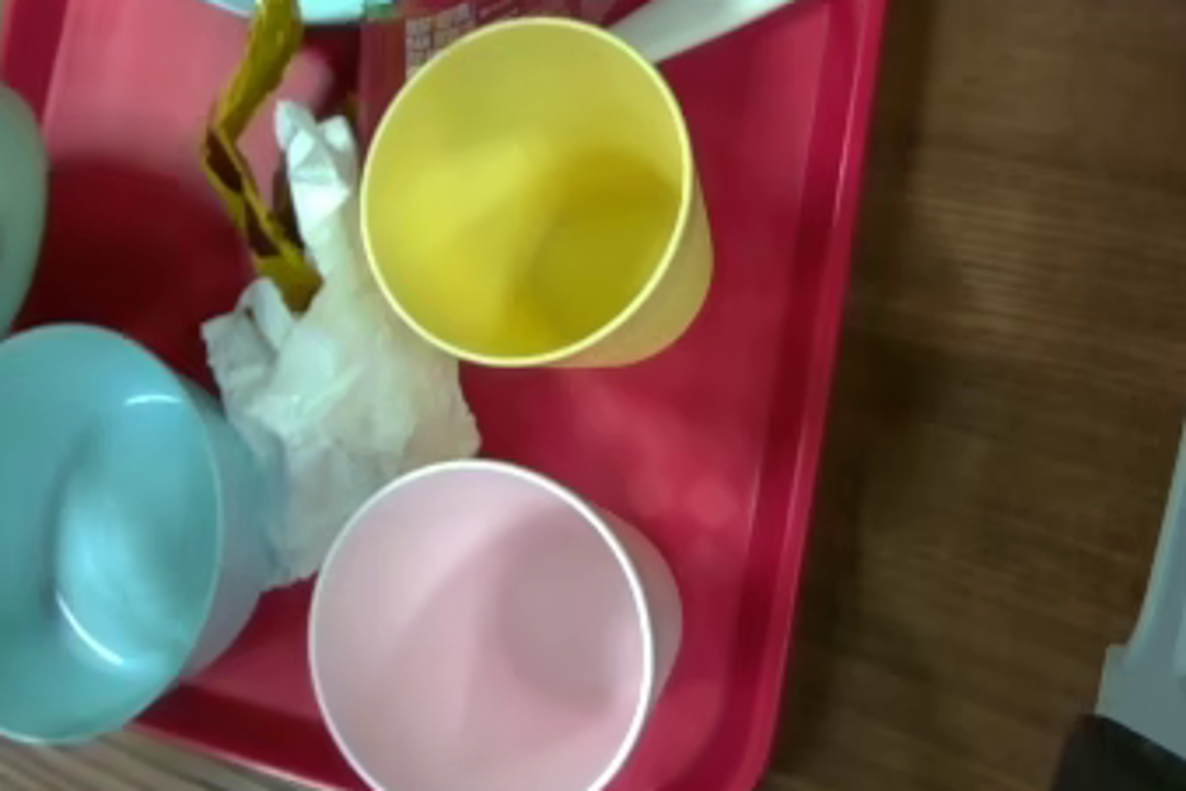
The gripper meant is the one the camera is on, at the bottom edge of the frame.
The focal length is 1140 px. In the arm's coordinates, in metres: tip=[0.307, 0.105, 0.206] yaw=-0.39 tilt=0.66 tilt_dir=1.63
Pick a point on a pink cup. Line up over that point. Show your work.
Pink cup: pixel (495, 600)
Where the gripper would land: (767, 614)
Gap right in the picture ~ -0.073 m
Gap up in the picture ~ 0.001 m
Picture right, in the arm's axes = (cos(yaw), sin(yaw)) = (cos(-0.39), sin(-0.39)) = (0.925, -0.380)
Picture up, in the arm's axes = (-sin(yaw), cos(yaw)) = (0.380, 0.925)
Move = gap right * picture right + gap up * picture up = -0.073 * (0.925, -0.380) + 0.001 * (0.380, 0.925) = (-0.067, 0.029) m
Target = tip + move = (0.307, 0.105) + (-0.067, 0.029) = (0.240, 0.134) m
Distance to move = sqrt((-0.067)**2 + 0.029**2) = 0.073 m
Lined up already (within 0.02 m)? 0.073 >= 0.02, so no
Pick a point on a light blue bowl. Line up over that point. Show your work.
Light blue bowl: pixel (82, 495)
Where the gripper would land: (767, 614)
Gap right in the picture ~ -0.225 m
Gap up in the picture ~ 0.031 m
Picture right, in the arm's axes = (cos(yaw), sin(yaw)) = (cos(-0.39), sin(-0.39)) = (0.925, -0.380)
Picture up, in the arm's axes = (-sin(yaw), cos(yaw)) = (0.380, 0.925)
Move = gap right * picture right + gap up * picture up = -0.225 * (0.925, -0.380) + 0.031 * (0.380, 0.925) = (-0.196, 0.114) m
Target = tip + move = (0.307, 0.105) + (-0.196, 0.114) = (0.111, 0.219) m
Distance to move = sqrt((-0.196)**2 + 0.114**2) = 0.227 m
Lined up already (within 0.02 m)? 0.227 >= 0.02, so no
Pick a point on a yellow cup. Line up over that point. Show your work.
Yellow cup: pixel (533, 218)
Where the gripper would land: (767, 614)
Gap right in the picture ~ -0.059 m
Gap up in the picture ~ 0.104 m
Picture right, in the arm's axes = (cos(yaw), sin(yaw)) = (cos(-0.39), sin(-0.39)) = (0.925, -0.380)
Picture up, in the arm's axes = (-sin(yaw), cos(yaw)) = (0.380, 0.925)
Move = gap right * picture right + gap up * picture up = -0.059 * (0.925, -0.380) + 0.104 * (0.380, 0.925) = (-0.015, 0.119) m
Target = tip + move = (0.307, 0.105) + (-0.015, 0.119) = (0.292, 0.224) m
Distance to move = sqrt((-0.015)**2 + 0.119**2) = 0.120 m
Lined up already (within 0.02 m)? 0.120 >= 0.02, so no
